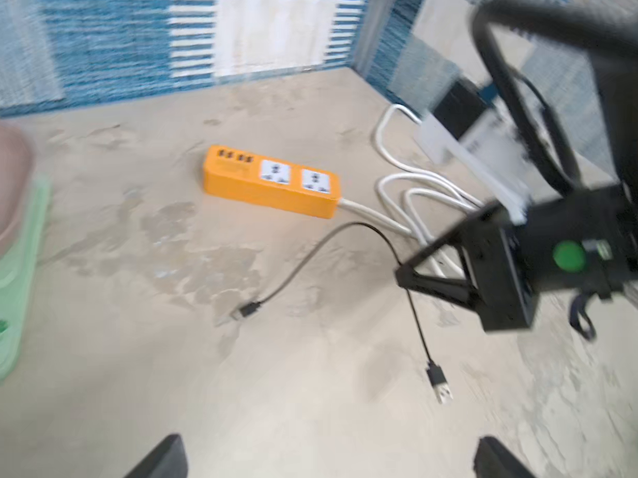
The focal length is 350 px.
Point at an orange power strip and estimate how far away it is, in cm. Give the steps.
Pixel: (246, 177)
Opposite edges: (203, 167), (339, 199)
Apparent span = √((339 − 203)² + (199 − 167)²) = 140 px
Physical span ≈ 15.3 cm
Depth = focal length × physical span ÷ apparent span = 350 × 15.3 ÷ 140 = 38.2 cm
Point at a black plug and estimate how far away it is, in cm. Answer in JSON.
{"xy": [436, 375], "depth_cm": 34.4}
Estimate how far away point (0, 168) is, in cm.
28.0
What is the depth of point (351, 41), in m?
0.713
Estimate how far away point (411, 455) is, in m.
0.292
